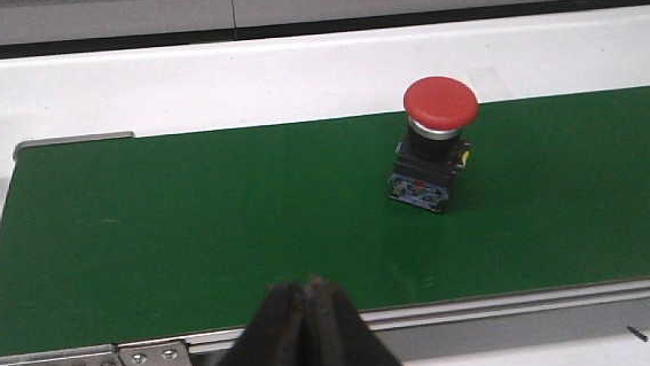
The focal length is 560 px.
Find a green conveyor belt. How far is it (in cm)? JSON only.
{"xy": [155, 236], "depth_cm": 32.9}
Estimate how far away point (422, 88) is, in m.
0.296
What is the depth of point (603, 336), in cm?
36.0
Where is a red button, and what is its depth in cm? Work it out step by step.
Pixel: (440, 102)
Edge pixels: (404, 103), (477, 103)
Apparent size = 477 - 404 = 73 px
Physical size: about 3.7 cm
Distance from the camera = focal length * physical size / apparent size = 560 * 3.7 / 73 = 28.4 cm
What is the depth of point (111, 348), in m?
0.284
